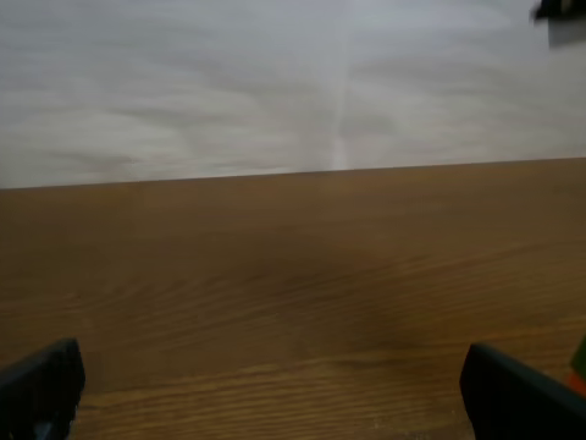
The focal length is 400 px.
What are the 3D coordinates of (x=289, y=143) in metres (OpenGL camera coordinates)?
(-0.006, 0.124, -0.645)

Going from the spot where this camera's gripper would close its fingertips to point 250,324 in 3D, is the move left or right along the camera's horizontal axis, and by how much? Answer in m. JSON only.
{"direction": "left", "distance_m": 0.033}

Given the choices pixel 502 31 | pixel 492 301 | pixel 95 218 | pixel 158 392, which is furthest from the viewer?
pixel 502 31

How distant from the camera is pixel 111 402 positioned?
278 mm

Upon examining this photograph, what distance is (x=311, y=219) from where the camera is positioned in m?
0.539

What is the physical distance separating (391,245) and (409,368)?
191 mm

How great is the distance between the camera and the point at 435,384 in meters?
0.316

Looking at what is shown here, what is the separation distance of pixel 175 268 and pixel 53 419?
0.347 meters

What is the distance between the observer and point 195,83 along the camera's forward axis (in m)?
0.562

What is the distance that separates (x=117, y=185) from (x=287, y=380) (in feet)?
1.408

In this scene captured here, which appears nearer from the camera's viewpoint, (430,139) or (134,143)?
(134,143)

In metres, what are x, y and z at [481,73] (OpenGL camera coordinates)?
(0.309, 0.240, -0.670)

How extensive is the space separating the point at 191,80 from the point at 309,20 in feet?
0.616

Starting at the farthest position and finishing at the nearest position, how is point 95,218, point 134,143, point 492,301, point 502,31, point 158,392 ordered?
point 502,31
point 134,143
point 95,218
point 492,301
point 158,392

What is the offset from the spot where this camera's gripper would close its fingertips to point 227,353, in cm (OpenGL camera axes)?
(-4.9, -7.5, -23.0)

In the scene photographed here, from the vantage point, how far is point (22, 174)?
1.823 feet

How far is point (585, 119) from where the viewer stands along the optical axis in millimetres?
774

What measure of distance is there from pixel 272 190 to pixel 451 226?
0.258 m

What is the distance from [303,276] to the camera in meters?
0.426

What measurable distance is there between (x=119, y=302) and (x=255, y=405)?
0.172m

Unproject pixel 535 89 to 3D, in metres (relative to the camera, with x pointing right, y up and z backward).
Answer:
(0.420, 0.226, -0.712)

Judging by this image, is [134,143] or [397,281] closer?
[397,281]

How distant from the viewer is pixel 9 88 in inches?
19.65

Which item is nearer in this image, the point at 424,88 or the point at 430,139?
the point at 424,88

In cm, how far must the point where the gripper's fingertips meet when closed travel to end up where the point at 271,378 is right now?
23.0

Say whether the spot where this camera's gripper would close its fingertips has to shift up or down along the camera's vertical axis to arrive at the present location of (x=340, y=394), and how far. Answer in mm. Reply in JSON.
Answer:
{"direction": "down", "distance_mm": 95}

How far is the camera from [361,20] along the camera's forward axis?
57.9cm
